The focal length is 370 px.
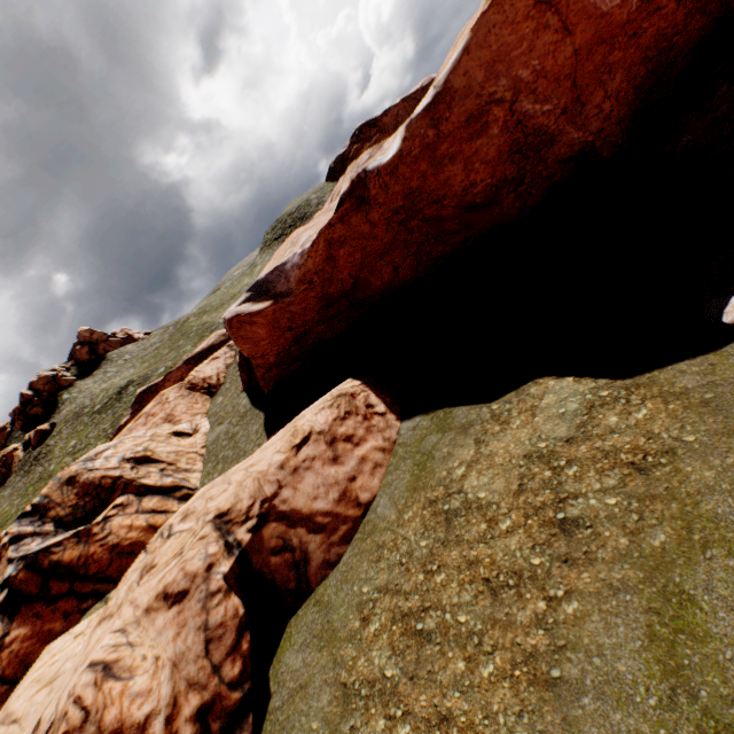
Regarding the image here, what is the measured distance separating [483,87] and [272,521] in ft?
56.6

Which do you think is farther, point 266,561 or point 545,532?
point 266,561

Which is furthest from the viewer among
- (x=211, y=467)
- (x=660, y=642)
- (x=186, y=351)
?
(x=186, y=351)

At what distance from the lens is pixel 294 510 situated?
40.9 feet

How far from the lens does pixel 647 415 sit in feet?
28.9

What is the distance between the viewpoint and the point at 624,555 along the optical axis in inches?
290

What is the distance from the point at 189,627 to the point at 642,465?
482 inches

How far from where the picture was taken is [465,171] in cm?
1555

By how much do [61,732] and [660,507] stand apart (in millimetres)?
14517

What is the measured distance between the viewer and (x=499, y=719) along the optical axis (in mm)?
6863

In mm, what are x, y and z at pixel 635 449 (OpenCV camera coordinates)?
(6235, 1901, 8508)

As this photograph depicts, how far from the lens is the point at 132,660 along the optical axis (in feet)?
32.0

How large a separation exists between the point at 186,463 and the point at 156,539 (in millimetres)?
9988

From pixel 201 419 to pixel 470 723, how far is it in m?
26.8

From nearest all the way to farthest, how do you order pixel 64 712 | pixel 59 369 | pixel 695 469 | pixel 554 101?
pixel 695 469 < pixel 64 712 < pixel 554 101 < pixel 59 369

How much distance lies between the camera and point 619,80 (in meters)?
15.0

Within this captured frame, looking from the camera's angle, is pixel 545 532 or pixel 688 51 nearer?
pixel 545 532

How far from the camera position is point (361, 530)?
1206 cm

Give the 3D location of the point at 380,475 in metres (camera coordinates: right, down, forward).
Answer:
(0.47, 3.86, 13.08)

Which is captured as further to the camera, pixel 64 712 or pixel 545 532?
pixel 64 712

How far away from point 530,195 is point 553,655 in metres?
17.4

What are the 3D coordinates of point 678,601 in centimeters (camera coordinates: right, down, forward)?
(549, 414, 647)

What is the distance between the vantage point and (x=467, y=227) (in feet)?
60.4
